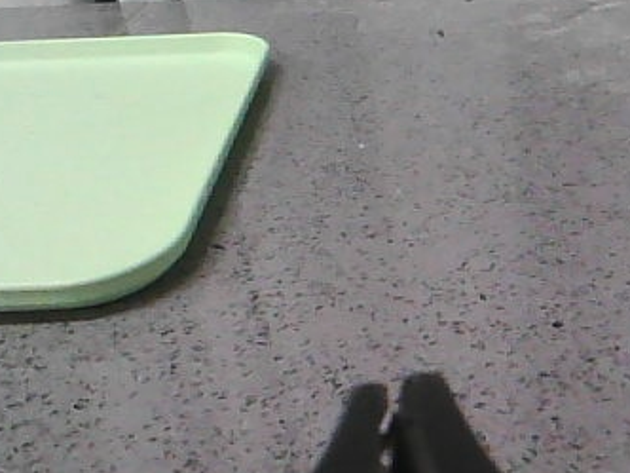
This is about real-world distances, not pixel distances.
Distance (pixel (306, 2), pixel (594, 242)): 366 millimeters
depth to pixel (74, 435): 253 millimeters
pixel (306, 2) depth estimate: 626 millimeters
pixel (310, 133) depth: 419 millimeters
